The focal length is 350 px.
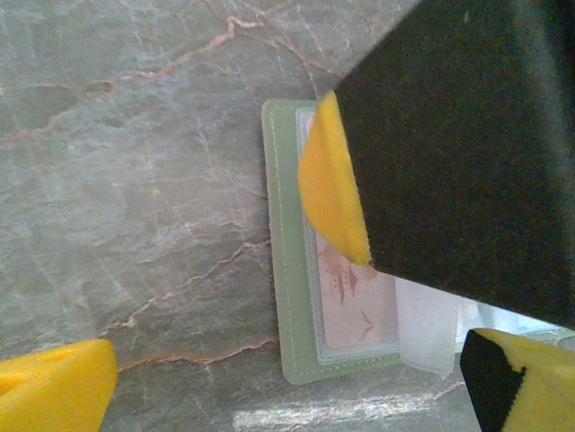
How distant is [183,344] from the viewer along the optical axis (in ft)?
0.416

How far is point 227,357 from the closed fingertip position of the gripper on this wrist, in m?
0.045

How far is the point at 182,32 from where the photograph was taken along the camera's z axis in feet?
0.457

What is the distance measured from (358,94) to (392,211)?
2.2cm

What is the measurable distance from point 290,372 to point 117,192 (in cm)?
9.1

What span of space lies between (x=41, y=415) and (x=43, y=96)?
0.109 m

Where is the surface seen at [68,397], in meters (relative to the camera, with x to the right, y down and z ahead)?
(-0.047, 0.039, 0.076)

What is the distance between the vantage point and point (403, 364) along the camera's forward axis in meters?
0.141

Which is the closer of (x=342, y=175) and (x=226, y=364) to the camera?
(x=342, y=175)

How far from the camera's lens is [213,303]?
0.427 ft

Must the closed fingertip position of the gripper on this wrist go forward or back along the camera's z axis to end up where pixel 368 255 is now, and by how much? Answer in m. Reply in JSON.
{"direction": "back", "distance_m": 0.024}

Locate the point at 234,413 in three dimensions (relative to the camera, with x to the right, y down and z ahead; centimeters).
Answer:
(-1.7, 7.1, 12.7)

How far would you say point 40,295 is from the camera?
0.395 feet

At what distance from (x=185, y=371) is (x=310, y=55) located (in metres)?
0.133

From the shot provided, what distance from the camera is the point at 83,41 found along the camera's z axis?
132mm

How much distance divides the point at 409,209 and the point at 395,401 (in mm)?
109

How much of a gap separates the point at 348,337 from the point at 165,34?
0.138 m

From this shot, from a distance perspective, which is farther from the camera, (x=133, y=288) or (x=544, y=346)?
(x=133, y=288)

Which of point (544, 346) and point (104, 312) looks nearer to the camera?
point (544, 346)

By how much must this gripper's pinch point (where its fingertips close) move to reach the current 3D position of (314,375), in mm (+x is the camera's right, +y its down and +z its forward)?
(11, 25, 38)

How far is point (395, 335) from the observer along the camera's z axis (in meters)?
0.140

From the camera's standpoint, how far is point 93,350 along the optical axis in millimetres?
85

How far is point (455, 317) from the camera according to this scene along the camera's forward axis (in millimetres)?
119

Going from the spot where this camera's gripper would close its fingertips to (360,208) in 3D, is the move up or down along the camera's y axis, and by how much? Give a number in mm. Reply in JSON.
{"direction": "up", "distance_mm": 36}

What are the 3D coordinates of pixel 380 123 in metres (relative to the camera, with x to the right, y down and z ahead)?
(0.017, -0.016, 0.062)
